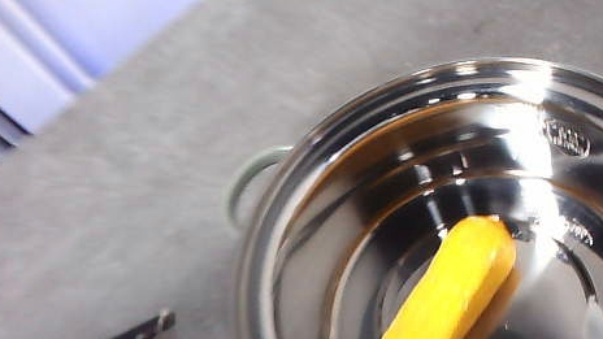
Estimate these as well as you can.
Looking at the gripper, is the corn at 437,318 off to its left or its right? right
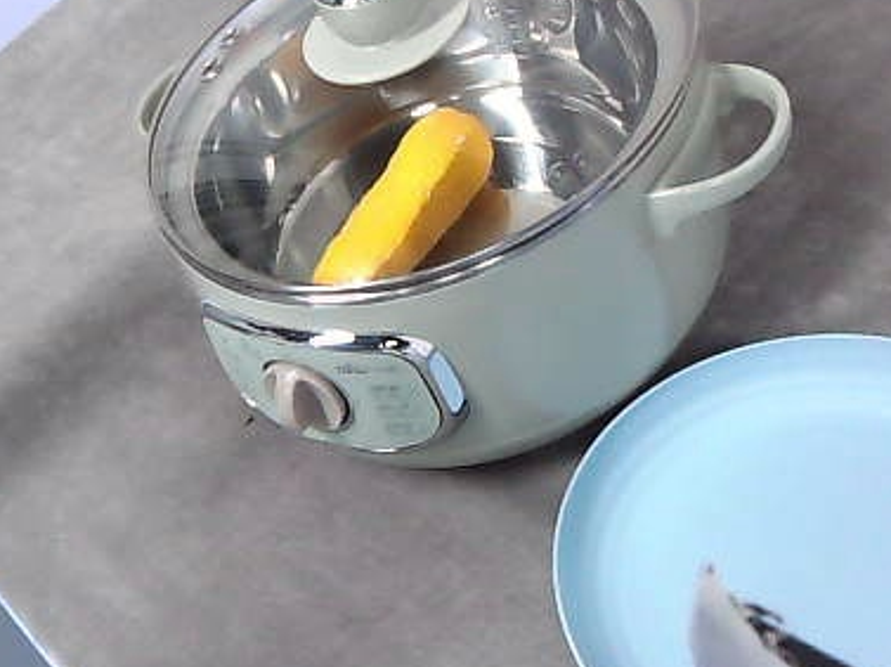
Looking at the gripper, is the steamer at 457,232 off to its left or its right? right
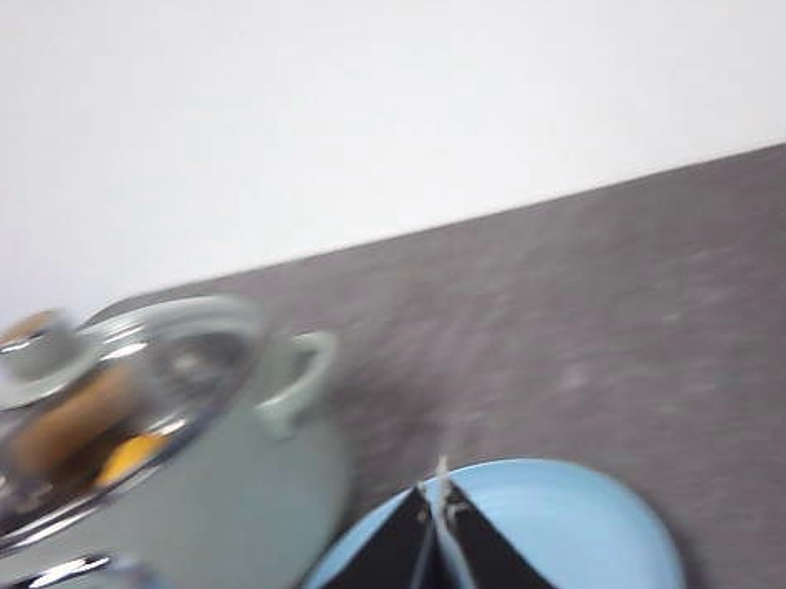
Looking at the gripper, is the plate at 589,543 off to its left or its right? right
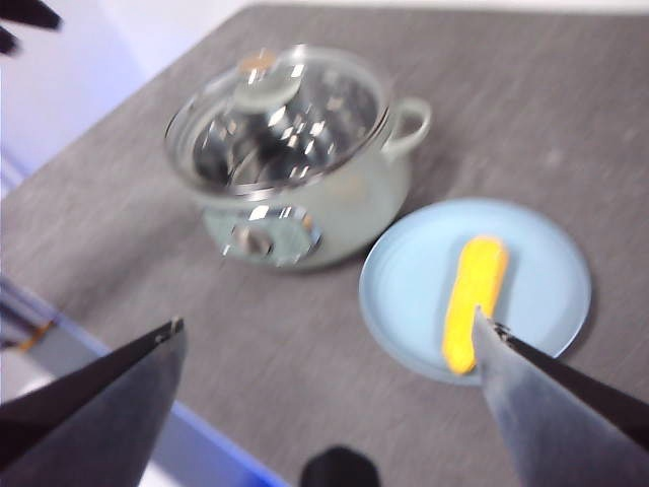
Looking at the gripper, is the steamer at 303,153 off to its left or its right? left
